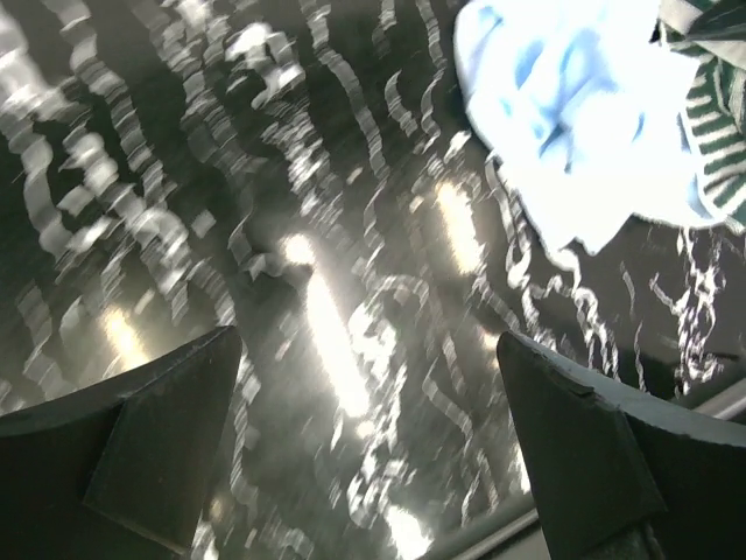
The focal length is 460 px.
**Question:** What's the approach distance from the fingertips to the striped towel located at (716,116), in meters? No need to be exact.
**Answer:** Approximately 0.26 meters

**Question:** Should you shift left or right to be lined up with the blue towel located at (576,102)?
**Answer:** Right

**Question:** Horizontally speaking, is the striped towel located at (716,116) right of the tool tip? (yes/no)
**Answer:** Yes

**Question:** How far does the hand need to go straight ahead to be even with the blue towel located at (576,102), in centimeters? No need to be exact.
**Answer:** Approximately 20 centimeters

